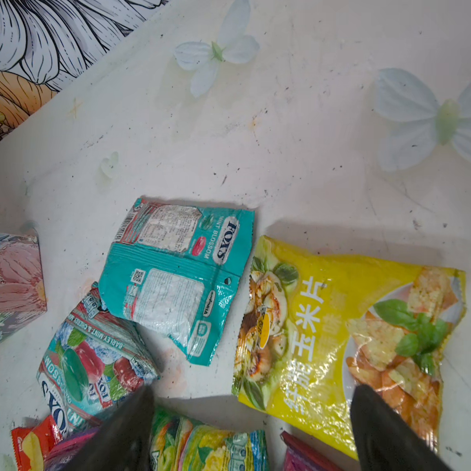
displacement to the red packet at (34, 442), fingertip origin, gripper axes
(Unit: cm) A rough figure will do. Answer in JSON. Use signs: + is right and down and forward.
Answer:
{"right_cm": -25, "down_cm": 23, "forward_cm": 11}
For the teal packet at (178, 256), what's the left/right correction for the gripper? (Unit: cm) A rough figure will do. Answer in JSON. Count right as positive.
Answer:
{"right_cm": -7}
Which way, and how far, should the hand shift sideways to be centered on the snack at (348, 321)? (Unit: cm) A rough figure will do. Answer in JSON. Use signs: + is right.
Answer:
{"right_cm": 6}
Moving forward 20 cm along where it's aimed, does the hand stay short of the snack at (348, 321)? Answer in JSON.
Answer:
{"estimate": false}
